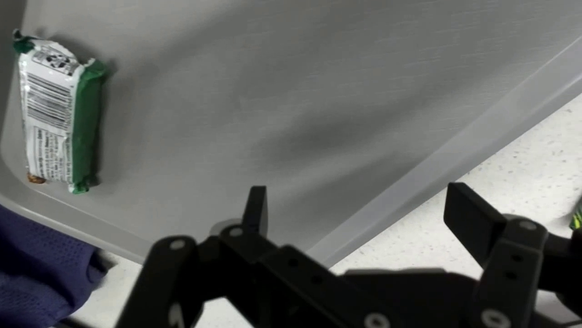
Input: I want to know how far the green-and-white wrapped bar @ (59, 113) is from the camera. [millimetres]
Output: roughly 208 mm
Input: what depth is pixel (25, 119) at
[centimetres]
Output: roughly 21.3 cm
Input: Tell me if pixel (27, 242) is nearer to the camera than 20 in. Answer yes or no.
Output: yes
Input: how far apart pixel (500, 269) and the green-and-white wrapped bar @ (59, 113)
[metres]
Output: roughly 0.241 m
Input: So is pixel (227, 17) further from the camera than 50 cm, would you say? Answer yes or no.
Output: no
